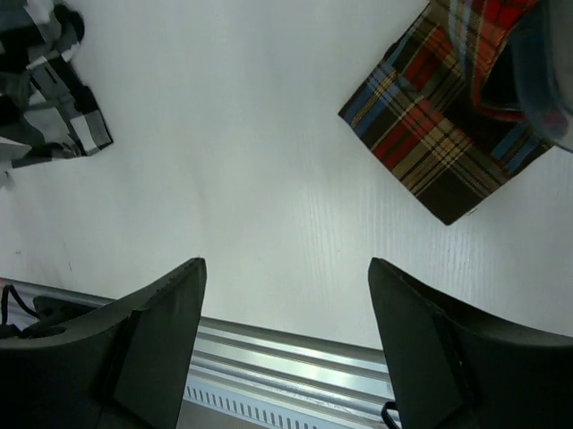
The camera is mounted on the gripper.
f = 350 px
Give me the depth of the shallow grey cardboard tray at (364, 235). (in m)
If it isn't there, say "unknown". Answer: unknown
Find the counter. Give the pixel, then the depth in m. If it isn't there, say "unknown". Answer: (269, 179), 0.332 meters
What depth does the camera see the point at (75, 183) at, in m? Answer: 0.462 meters from the camera.
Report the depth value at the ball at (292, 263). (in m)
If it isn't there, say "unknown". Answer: unknown
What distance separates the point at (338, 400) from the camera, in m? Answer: It's 0.366 meters away.
